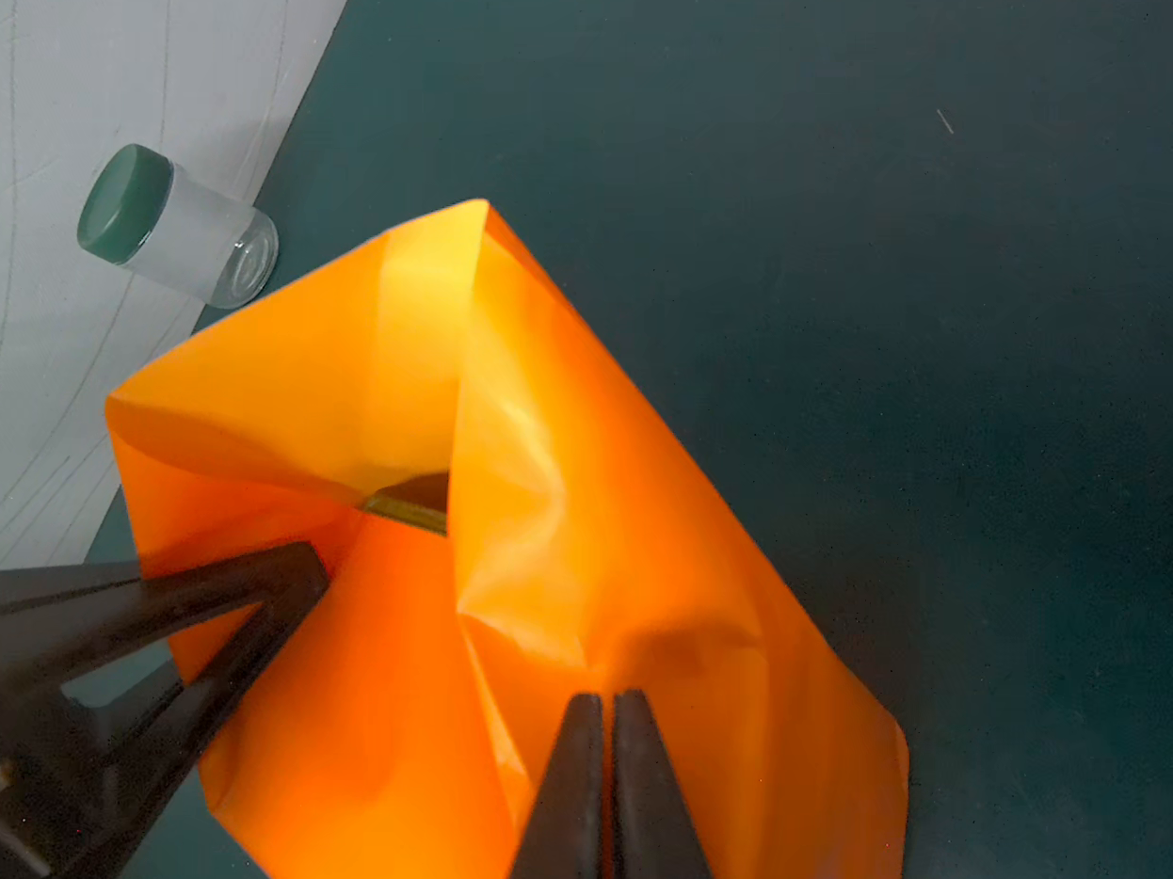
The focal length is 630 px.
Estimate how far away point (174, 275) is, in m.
0.481
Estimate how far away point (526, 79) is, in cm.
42.3
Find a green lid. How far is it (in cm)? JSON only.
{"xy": [125, 203], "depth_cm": 43.5}
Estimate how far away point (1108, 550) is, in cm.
18.8
